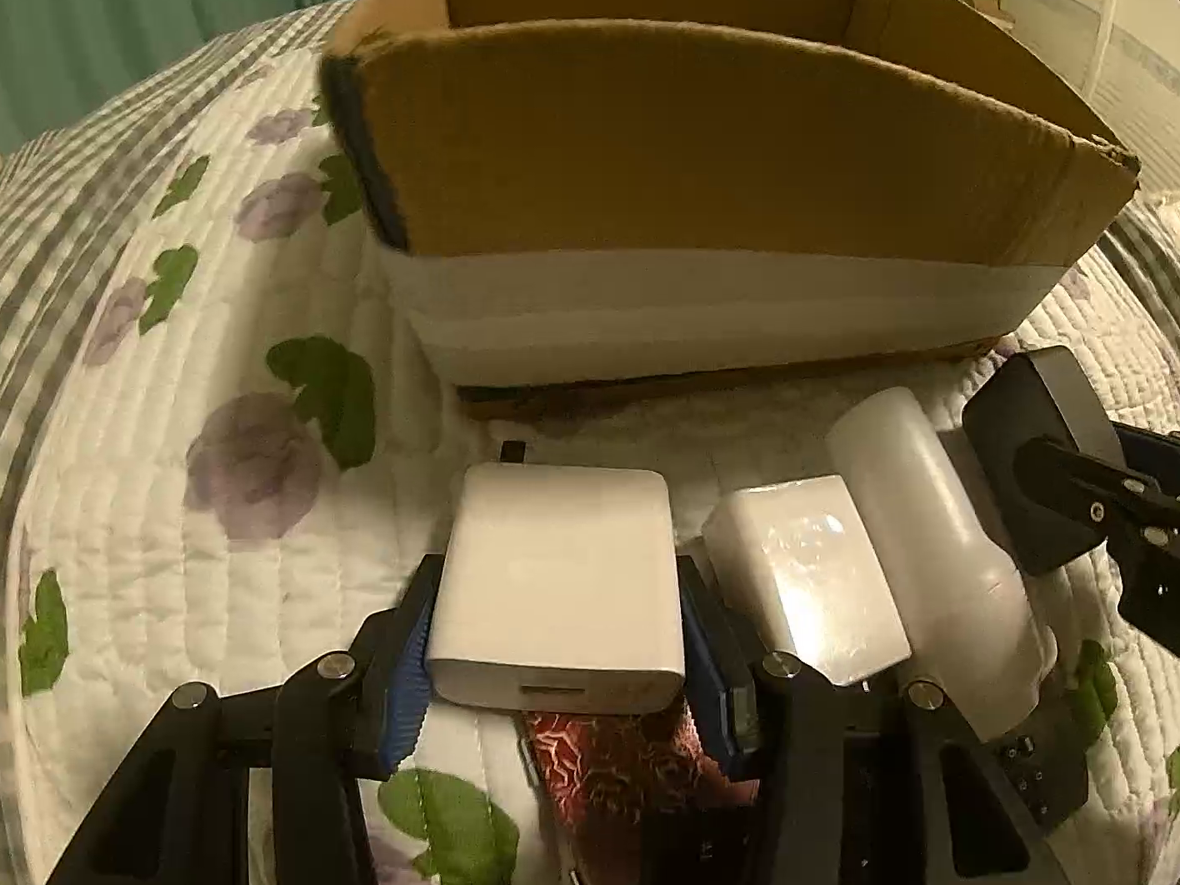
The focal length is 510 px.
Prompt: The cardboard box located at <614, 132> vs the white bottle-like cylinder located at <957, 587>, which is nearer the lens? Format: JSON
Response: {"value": "cardboard box"}

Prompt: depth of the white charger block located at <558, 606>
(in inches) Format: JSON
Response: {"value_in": 3.6}

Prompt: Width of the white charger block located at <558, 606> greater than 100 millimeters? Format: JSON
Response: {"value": false}

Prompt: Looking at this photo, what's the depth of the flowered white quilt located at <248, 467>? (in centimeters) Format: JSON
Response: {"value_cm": 12.0}

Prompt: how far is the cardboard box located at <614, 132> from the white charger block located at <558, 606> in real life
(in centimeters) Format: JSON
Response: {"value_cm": 8.1}

